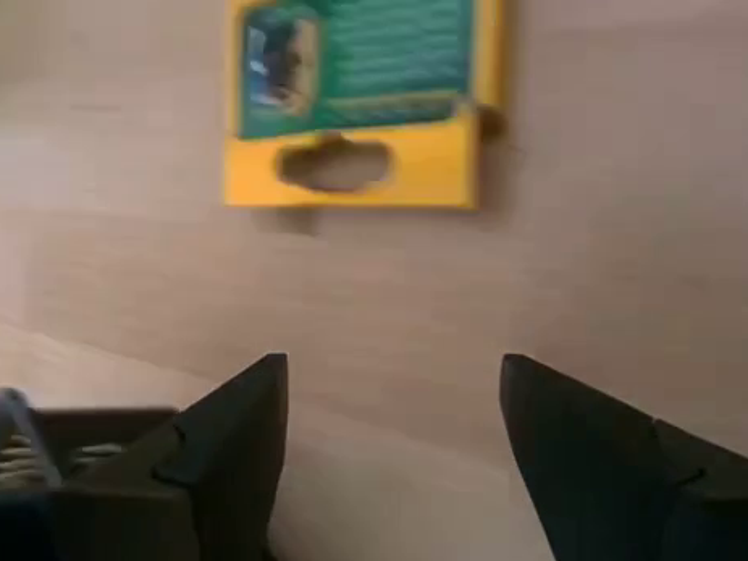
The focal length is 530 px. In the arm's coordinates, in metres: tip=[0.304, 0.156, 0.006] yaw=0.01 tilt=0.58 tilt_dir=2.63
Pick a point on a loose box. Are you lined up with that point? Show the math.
Loose box: at (357, 101)
Going straight down, the gripper lands at: (434, 359)
Gap right in the picture ≈ -0.015 m
Gap up in the picture ≈ 0.059 m
Picture right, in the arm's axes = (cos(yaw), sin(yaw)) = (cos(0.01), sin(0.01)) = (1.000, 0.010)
Picture up, in the arm's axes = (-sin(yaw), cos(yaw)) = (-0.010, 1.000)
Move = gap right × picture right + gap up × picture up = -0.015 × (1.000, 0.010) + 0.059 × (-0.010, 1.000) = (-0.016, 0.059) m
Goal = tip + move = (0.304, 0.156) + (-0.016, 0.059) = (0.288, 0.215) m
Length of the move = √((-0.016)² + 0.059²) = 0.061 m
Lined up (within 0.02 m)? 0.061 ≥ 0.02, so no
